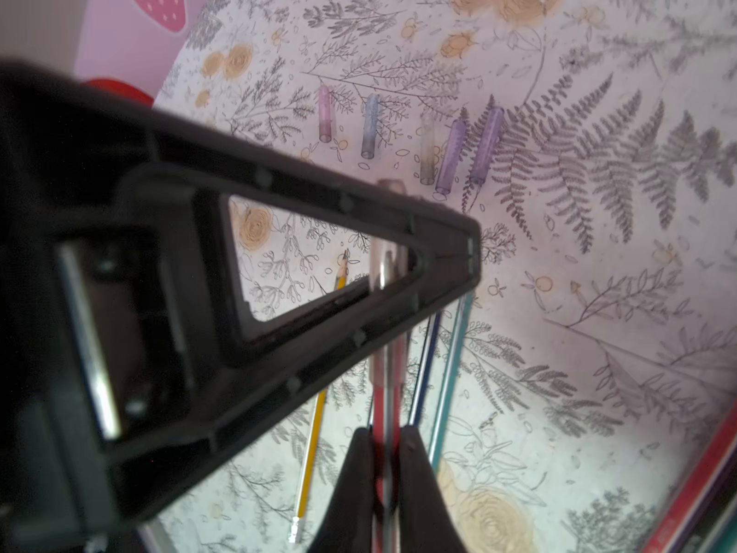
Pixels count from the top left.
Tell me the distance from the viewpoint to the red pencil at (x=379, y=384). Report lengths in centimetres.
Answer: approx. 9.2cm
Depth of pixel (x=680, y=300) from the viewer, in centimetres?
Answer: approx. 14.5cm
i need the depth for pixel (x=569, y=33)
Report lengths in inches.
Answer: approx. 7.4in
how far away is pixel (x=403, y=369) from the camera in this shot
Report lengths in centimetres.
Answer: approx. 9.4cm
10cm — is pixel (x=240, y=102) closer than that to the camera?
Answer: nope
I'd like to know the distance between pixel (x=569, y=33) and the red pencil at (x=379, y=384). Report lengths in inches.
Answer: approx. 9.2in
